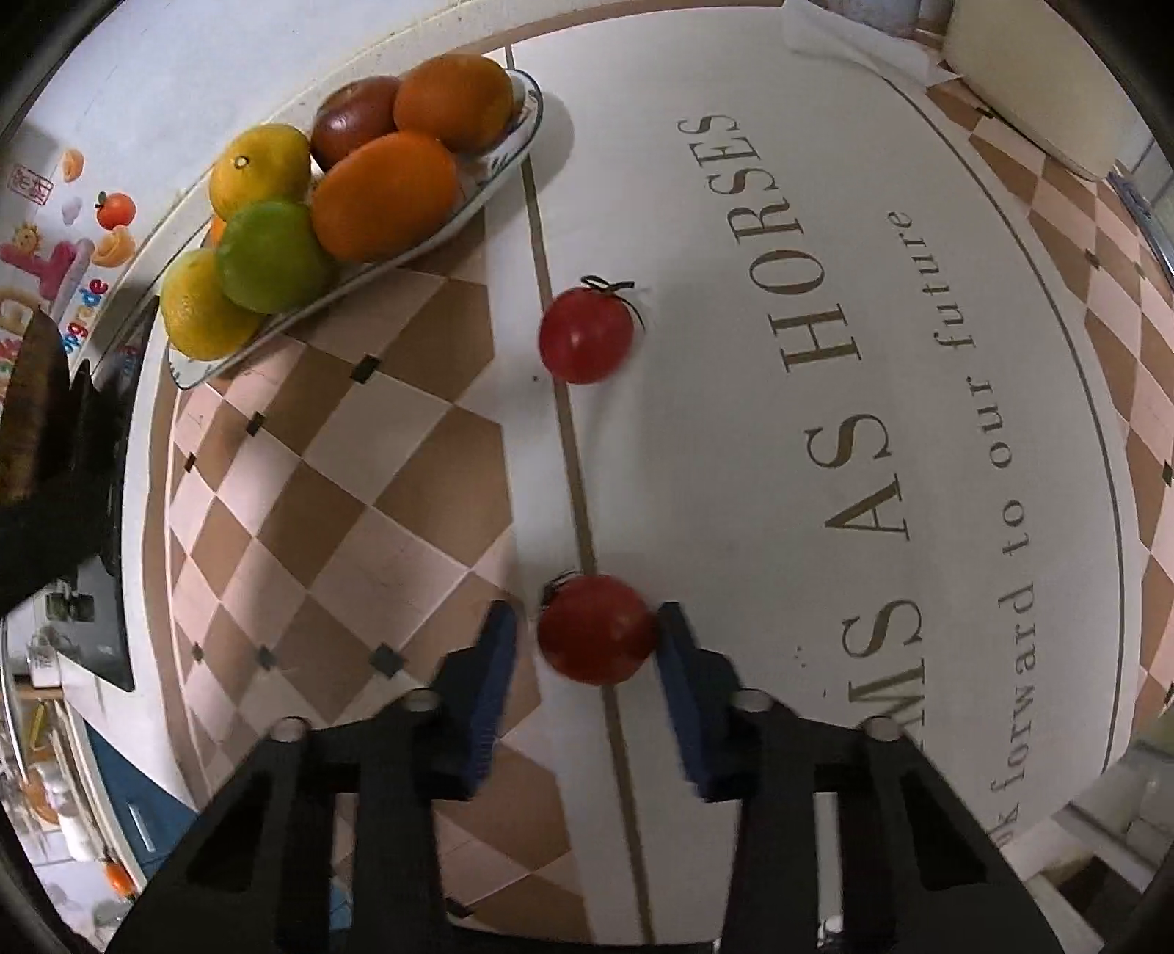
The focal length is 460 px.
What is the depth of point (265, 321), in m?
0.182
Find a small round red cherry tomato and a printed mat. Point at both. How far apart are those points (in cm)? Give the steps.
Small round red cherry tomato: pixel (596, 639), depth: about 11.2 cm
Printed mat: pixel (734, 456), depth: about 13.3 cm
Difference across the image: about 6.5 cm
Depth difference = 13.3 - 11.2 = 2.1 cm
Total distance = sqrt(difference across the image^2 + depth difference^2) = sqrt(6.5^2 + 2.1^2) = 6.8 cm
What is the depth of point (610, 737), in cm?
13.0
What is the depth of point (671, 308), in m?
0.144
